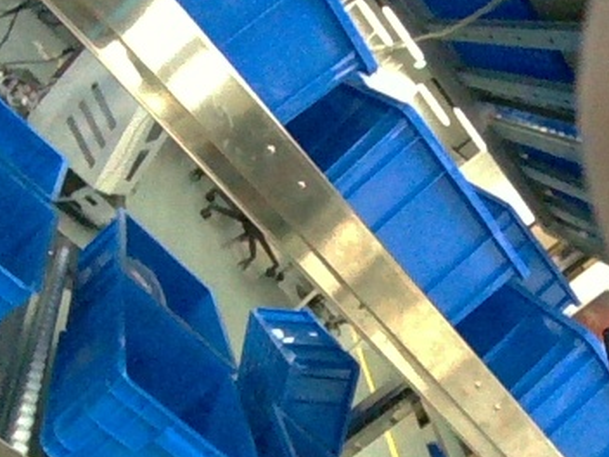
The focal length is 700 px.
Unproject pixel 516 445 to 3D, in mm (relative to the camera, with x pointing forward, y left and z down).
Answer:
(990, -312, 321)

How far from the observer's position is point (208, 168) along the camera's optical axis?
29.61 inches

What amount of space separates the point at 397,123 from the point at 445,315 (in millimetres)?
278

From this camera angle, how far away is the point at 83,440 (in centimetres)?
96.1

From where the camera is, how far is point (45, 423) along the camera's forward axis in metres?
1.00

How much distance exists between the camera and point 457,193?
3.392 ft

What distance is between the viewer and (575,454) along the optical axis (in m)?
1.14

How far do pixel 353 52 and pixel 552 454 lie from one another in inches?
26.27

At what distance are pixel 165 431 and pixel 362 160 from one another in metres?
0.46

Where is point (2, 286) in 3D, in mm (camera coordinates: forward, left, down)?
(937, 387, 77)

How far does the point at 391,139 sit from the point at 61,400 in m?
0.59

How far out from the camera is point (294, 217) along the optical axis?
79.9 centimetres

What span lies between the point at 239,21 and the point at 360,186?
0.30 m

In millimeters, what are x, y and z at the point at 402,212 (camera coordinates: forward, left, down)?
(1025, -145, -23)

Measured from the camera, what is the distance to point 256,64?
82.5 cm

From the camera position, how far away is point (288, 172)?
2.530 feet

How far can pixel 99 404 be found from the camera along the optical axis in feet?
3.11
